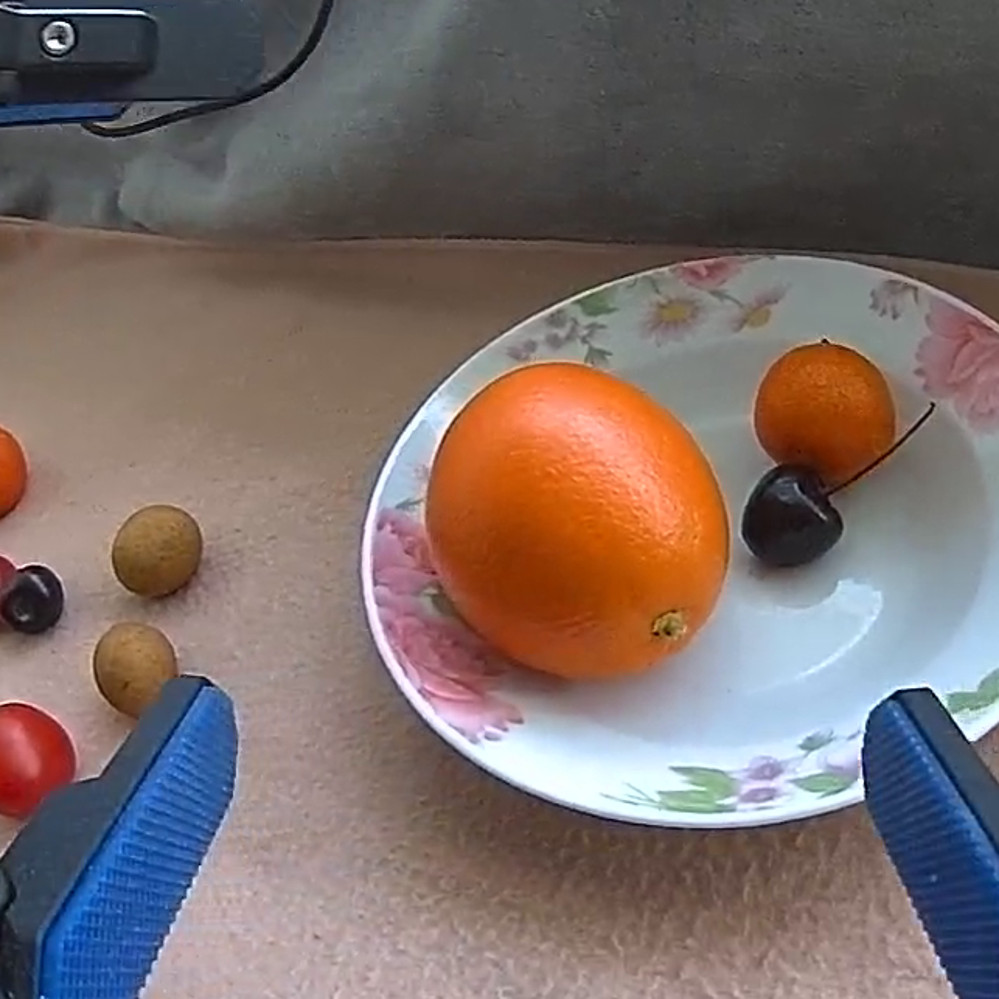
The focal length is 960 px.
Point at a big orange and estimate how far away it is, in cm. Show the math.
Position in the image: (574, 508)
Endpoints: (448, 429), (705, 622)
Span in the image = √((705 − 448)² + (622 − 429)²) = 321 px
Real span ≈ 7.0 cm
Distance from the camera = focal length × real span ÷ span in the image = 960 × 7.0 ÷ 321 = 20.9 cm
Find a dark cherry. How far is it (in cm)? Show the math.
Position in the image: (788, 522)
Endpoints: (765, 476), (809, 562)
Span in the image = √((809 − 765)² + (562 − 476)²) = 97 px
Real span ≈ 2.4 cm
Distance from the camera = focal length × real span ÷ span in the image = 960 × 2.4 ÷ 97 = 23.8 cm
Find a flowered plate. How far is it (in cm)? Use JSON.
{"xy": [953, 586], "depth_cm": 20.7}
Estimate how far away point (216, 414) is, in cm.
34.2
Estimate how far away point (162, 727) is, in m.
0.099
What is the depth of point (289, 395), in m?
0.338
